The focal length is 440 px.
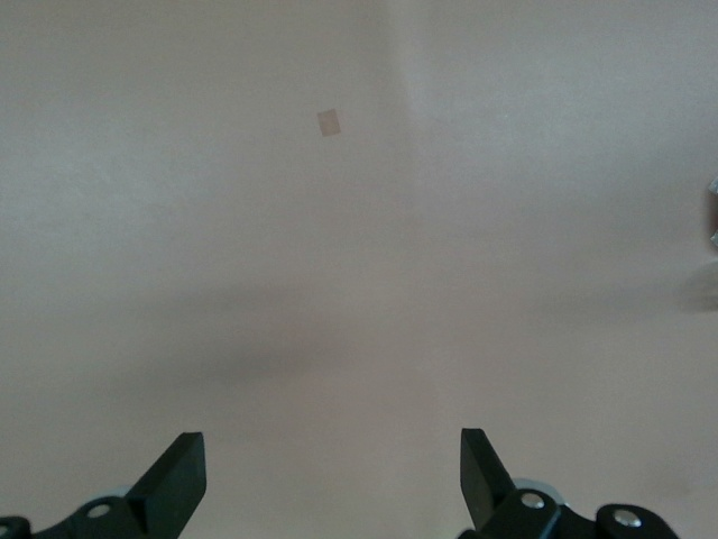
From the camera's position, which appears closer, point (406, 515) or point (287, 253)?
point (287, 253)

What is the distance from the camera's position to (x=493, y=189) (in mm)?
548

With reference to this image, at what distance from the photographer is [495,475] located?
11.7cm

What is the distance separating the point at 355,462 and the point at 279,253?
0.315 meters

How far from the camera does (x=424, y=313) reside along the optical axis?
0.579 m

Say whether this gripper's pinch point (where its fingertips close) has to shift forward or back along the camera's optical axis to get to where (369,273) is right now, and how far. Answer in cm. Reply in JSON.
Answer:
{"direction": "forward", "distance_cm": 40.6}

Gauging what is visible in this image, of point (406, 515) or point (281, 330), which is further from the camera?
point (406, 515)

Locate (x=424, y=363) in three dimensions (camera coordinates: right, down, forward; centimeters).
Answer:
(8.4, 12.1, 59.2)

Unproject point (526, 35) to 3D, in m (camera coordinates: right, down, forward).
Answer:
(0.196, -0.285, 0.514)

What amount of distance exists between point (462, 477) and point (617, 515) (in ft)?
0.189

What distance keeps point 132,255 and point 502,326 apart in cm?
49.8

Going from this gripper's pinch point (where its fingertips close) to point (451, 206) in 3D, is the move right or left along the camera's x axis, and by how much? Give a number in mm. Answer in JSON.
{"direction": "right", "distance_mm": 123}

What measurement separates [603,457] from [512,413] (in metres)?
0.149

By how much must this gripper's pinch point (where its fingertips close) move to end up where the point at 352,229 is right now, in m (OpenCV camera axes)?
(-0.002, -0.120, 0.396)

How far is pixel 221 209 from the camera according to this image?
55.8 cm

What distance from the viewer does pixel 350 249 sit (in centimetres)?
56.5

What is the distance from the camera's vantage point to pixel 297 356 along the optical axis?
1.944 feet

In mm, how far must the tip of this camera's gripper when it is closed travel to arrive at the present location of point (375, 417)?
464

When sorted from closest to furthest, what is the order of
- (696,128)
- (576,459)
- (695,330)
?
(696,128) < (695,330) < (576,459)

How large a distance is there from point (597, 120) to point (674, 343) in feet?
1.033

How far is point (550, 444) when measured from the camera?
610 millimetres

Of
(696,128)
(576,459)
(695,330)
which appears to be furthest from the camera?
(576,459)

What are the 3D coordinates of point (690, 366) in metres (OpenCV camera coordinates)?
(0.446, 0.125, 0.586)

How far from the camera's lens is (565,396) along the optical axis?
597mm

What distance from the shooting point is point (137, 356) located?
23.47 inches

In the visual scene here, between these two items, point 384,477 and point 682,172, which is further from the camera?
point 384,477

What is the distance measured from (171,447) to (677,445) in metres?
0.711
